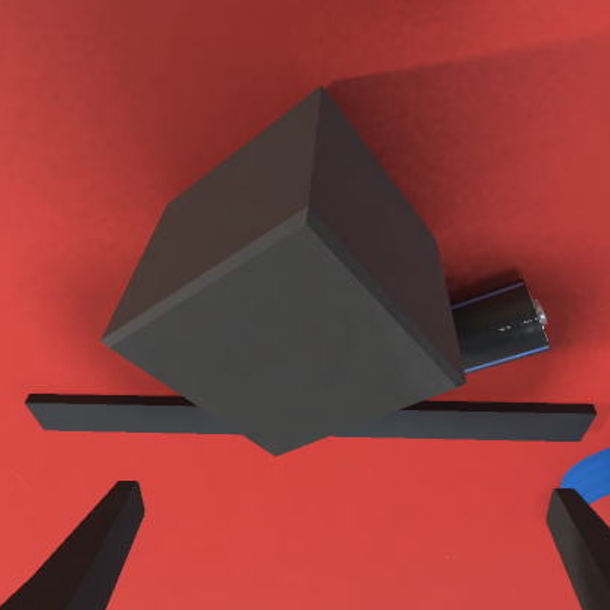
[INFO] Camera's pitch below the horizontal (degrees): 46
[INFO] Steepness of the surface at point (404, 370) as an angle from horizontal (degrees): 0
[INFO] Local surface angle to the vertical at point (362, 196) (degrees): 0
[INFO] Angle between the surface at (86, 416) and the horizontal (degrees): 0
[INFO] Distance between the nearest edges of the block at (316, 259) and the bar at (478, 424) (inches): 1.5
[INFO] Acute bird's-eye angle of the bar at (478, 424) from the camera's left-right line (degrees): 3
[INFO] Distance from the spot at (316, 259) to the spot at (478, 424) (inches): 4.6
